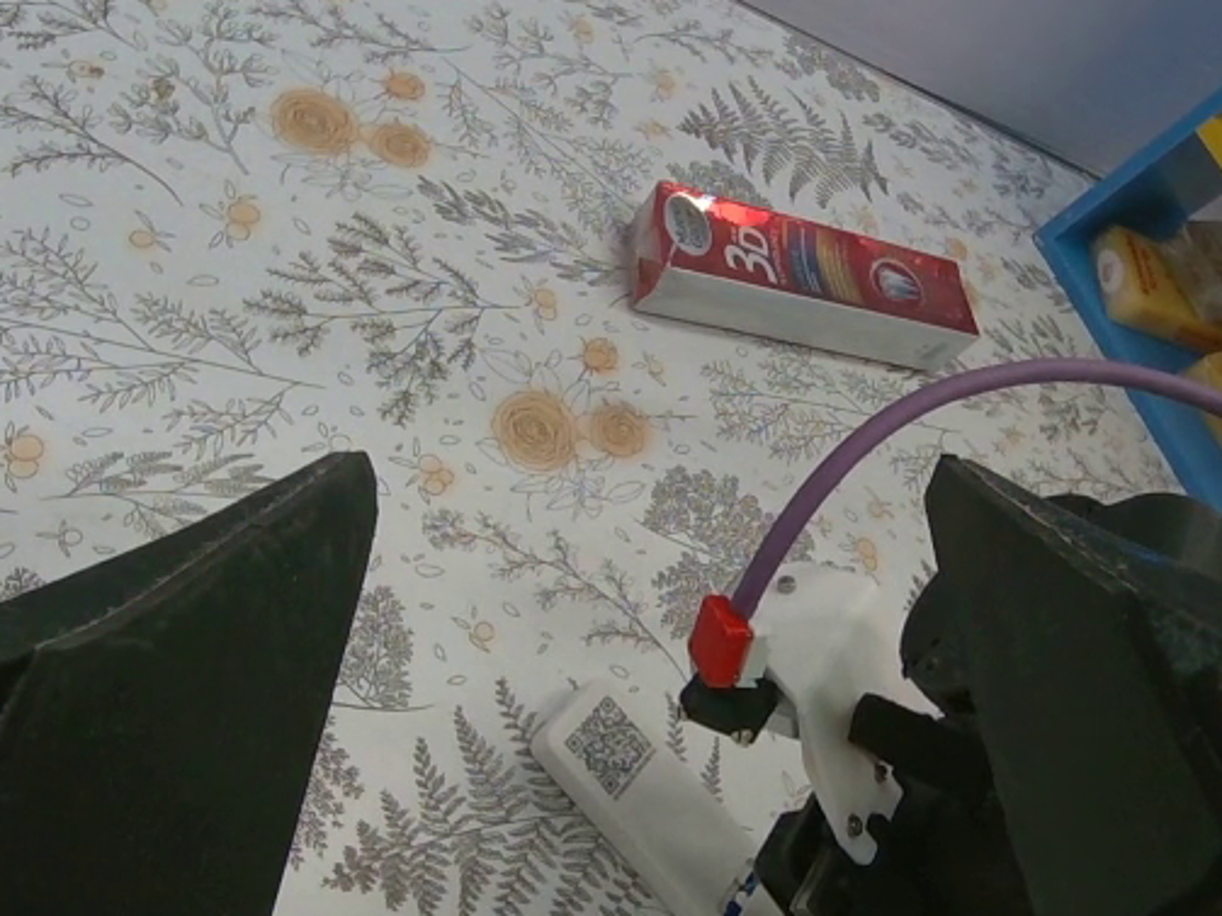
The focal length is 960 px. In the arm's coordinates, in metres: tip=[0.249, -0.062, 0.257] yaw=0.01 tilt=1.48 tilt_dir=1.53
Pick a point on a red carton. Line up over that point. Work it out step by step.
Red carton: at (715, 261)
Spot straight below the gripper: (330, 758)
Offset right in the picture: about 0.133 m
Offset up in the picture: about 0.239 m
Picture right, in the arm's axes = (cos(yaw), sin(yaw)) = (cos(0.01), sin(0.01)) = (1.000, 0.010)
Picture up, in the arm's axes = (-sin(yaw), cos(yaw)) = (-0.010, 1.000)
Move = offset right * picture right + offset up * picture up = 0.133 * (1.000, 0.010) + 0.239 * (-0.010, 1.000) = (0.131, 0.240) m
Target = tip + move = (0.249, -0.062) + (0.131, 0.240) = (0.380, 0.178) m
Distance to move = sqrt(0.131^2 + 0.240^2) = 0.273 m
Lined up before moving (within 0.02 m)? 0.273 >= 0.02, so no
